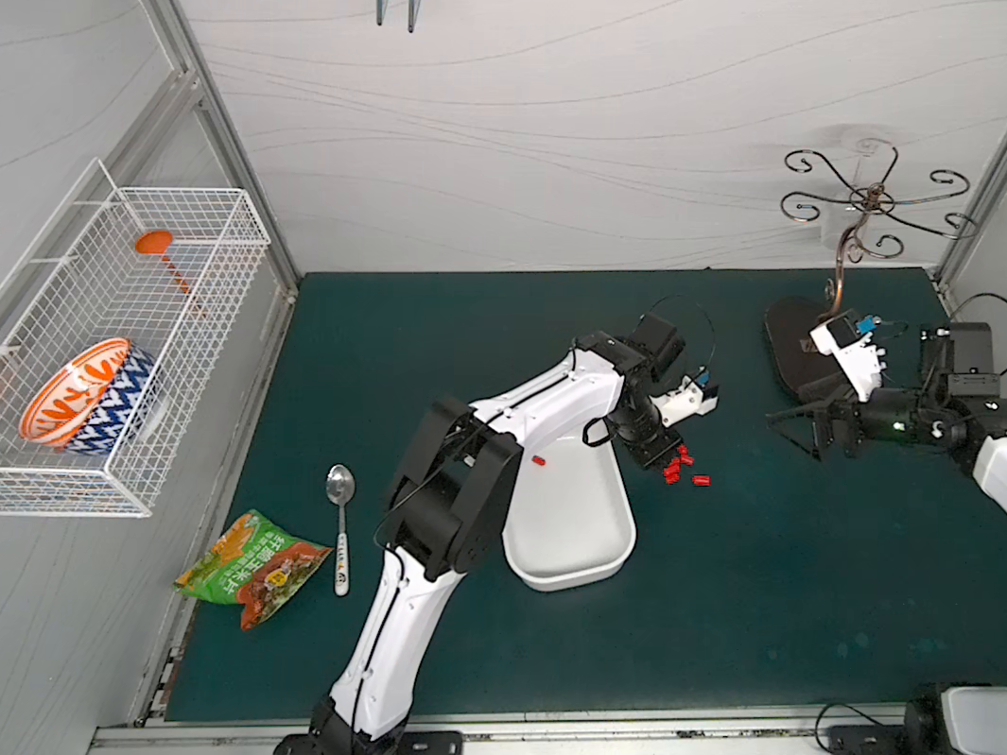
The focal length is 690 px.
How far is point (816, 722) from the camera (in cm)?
76.1
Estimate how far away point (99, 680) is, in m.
0.78
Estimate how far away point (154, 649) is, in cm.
87.7
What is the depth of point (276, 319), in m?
1.23
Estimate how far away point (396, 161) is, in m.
1.07
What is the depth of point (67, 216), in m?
0.74
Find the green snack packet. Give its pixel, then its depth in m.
(256, 566), 0.858 m
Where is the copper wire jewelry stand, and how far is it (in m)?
(873, 207), 0.881 m
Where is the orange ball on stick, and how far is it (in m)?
(154, 243), 0.800 m
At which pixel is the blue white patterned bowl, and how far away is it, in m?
(120, 416), 0.596 m
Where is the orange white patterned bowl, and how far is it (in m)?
(88, 408), 0.584 m
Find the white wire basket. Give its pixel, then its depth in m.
(78, 389), 0.660 m
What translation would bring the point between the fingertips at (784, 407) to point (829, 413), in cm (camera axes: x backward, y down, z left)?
9.8, -0.4, -2.0
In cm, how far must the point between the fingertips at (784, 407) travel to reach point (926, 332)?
18.7
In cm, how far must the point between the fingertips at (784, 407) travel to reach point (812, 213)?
24.1
